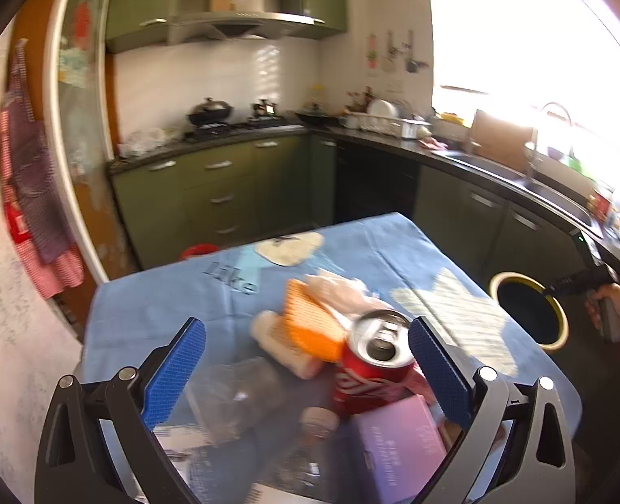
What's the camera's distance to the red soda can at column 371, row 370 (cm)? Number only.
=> 14.6
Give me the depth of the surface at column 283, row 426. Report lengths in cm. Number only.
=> 19.8
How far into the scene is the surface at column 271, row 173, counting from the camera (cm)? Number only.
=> 152.0
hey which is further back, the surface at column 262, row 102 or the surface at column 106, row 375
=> surface at column 262, row 102
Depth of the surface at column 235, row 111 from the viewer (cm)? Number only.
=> 163.5
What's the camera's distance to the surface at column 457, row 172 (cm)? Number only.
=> 77.6
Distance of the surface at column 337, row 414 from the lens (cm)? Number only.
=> 20.5
